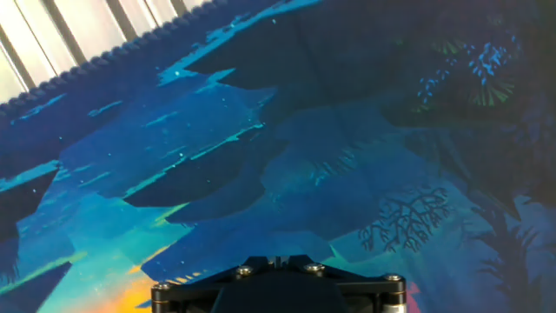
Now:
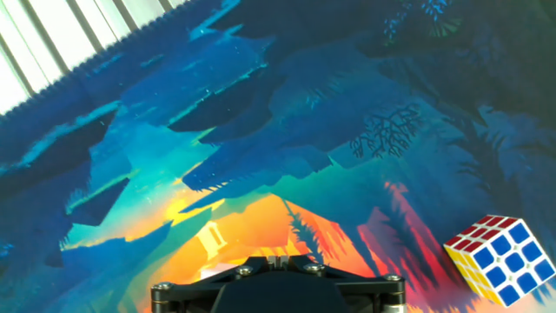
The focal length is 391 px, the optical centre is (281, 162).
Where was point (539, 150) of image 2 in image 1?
out of view
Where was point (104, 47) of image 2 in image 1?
[37, 84]
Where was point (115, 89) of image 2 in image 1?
[51, 144]
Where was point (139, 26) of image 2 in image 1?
[88, 58]
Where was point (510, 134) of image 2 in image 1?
[544, 231]
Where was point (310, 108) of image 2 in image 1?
[314, 185]
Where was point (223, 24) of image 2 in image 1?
[208, 66]
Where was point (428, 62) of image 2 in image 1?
[466, 137]
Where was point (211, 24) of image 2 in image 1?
[191, 65]
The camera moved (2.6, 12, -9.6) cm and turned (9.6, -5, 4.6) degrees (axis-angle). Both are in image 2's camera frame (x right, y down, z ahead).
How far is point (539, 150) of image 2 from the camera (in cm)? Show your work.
In image 1: out of view, so can't triangulate
Estimated depth ≈ 39.4 cm
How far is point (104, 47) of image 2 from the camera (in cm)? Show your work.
In image 1: (37, 84)
Lens distortion: small
Corrected for the turn = (37, 84) rotated by (-9.6, 5, -4.6) degrees = (83, 170)
Shift in y = 170 - 47 = 123 px
Pixels from centre = 170 - 162 = 8 px
Depth = (focal length · move down - pixels from centre · move ahead) / shift = (391 · 12 - 8 · (-9.6)) / 123 = (4692 - (-76.8)) / 123 = 4768.8 / 123 = 38.8 cm
